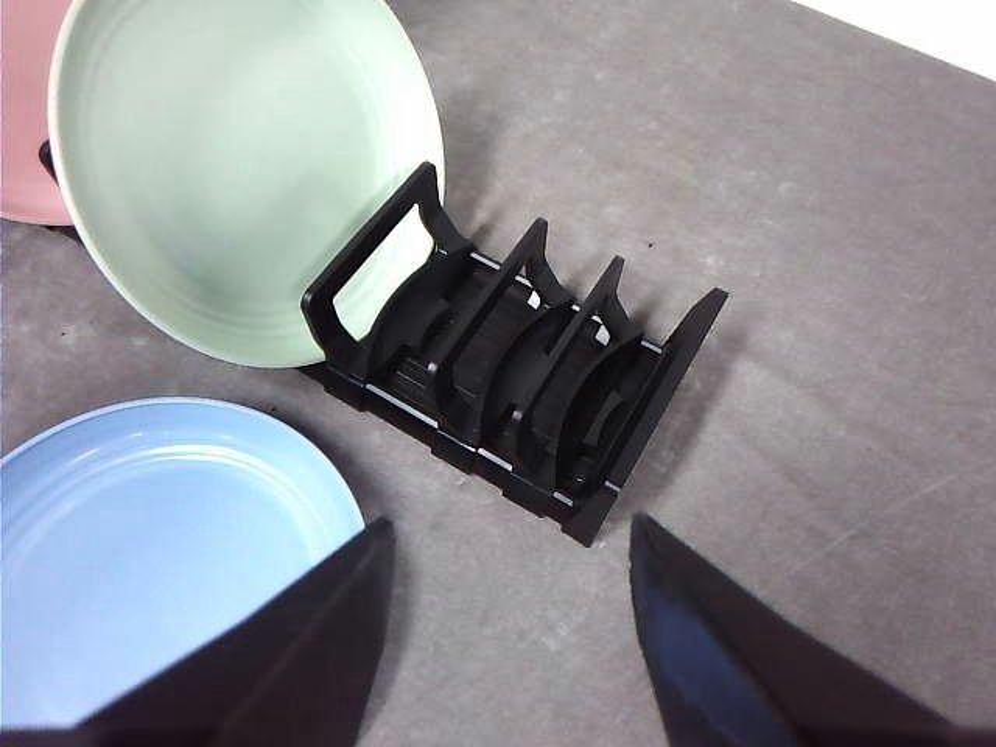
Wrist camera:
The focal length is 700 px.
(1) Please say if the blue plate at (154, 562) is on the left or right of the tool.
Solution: Left.
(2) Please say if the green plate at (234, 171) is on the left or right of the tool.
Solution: Left.
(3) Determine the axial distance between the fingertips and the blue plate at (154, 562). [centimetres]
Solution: Approximately 16.7cm.
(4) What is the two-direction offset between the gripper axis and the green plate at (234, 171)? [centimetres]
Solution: Left 13.2cm; up 3.9cm.
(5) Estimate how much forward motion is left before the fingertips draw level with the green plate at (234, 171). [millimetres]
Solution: Approximately 244mm.
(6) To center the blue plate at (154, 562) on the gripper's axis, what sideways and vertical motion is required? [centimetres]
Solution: Left 16.4cm; down 12.7cm.
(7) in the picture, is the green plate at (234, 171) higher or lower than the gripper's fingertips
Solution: Higher.
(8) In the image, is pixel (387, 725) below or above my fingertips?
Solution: Below.
